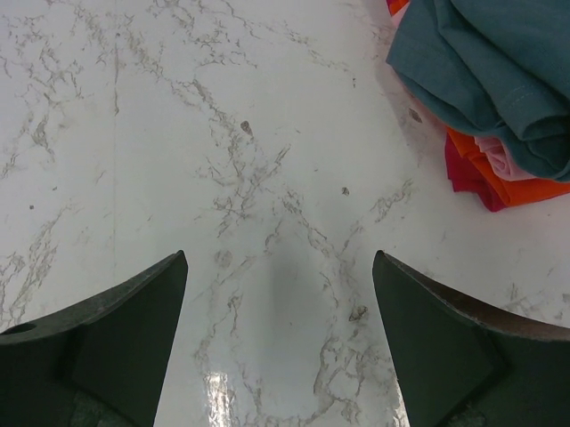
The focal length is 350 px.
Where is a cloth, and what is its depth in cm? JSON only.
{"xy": [464, 175], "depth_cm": 22.7}
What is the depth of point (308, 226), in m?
0.239
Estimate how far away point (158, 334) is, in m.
0.117
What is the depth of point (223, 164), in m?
0.267
